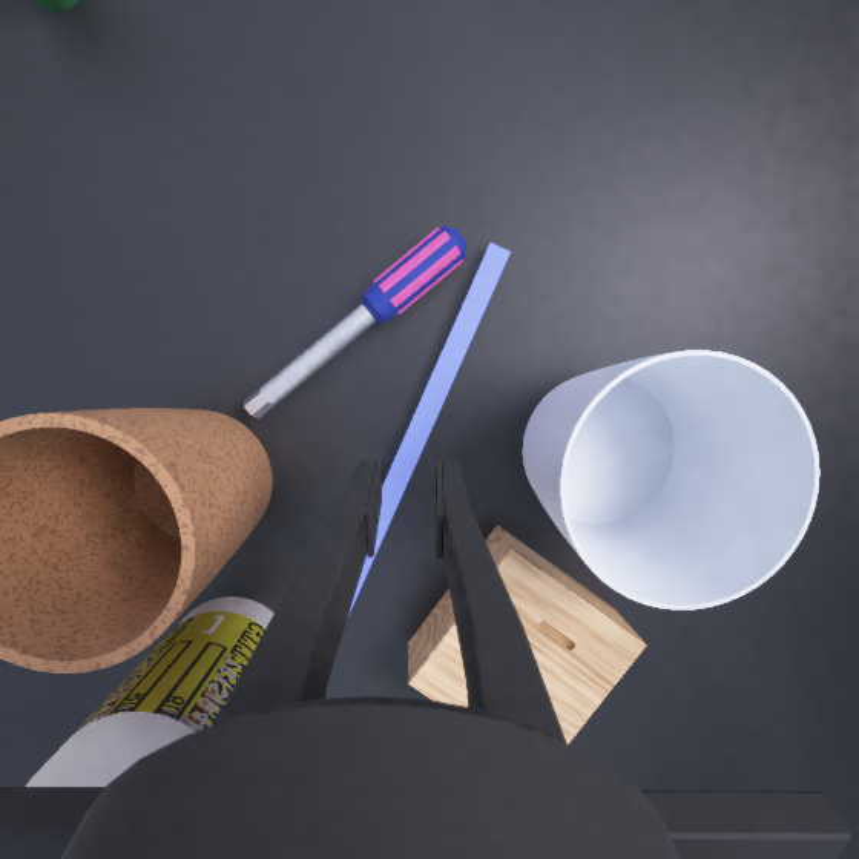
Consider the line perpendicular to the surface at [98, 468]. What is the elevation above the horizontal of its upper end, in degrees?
Roughly 4°

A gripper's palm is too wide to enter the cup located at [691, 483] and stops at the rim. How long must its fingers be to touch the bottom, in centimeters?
Roughly 7 cm

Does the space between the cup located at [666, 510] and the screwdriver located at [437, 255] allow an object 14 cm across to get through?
No

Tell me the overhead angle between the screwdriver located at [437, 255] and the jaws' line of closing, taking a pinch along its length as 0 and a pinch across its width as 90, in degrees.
Roughly 40°

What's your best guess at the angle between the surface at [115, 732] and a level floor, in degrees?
Roughly 90°

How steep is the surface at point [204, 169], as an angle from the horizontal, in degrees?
Roughly 0°

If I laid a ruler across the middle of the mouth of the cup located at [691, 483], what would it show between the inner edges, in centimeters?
Roughly 8 cm

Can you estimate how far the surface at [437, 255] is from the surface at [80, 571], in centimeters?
Roughly 18 cm

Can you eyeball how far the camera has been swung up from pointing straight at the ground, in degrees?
Roughly 6°

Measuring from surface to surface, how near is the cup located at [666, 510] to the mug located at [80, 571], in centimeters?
Roughly 11 cm

